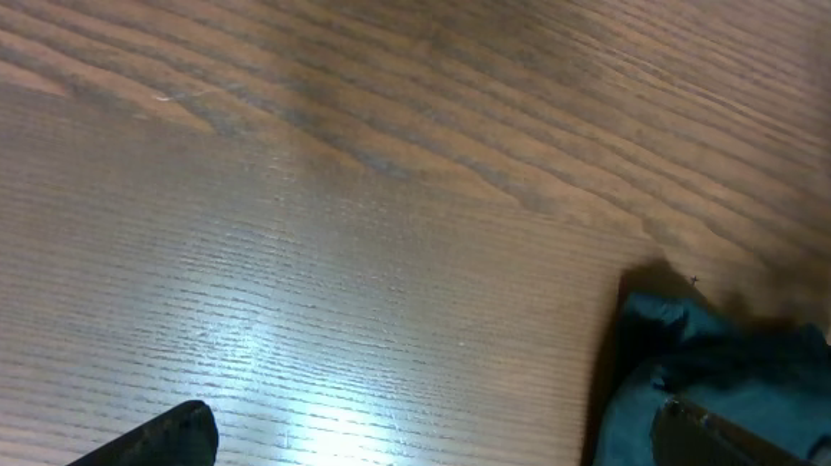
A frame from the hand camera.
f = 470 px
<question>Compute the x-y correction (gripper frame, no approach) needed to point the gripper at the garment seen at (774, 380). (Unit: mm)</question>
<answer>right: 198 mm / down: 110 mm</answer>
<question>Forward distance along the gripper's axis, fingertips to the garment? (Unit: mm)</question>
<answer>140 mm</answer>
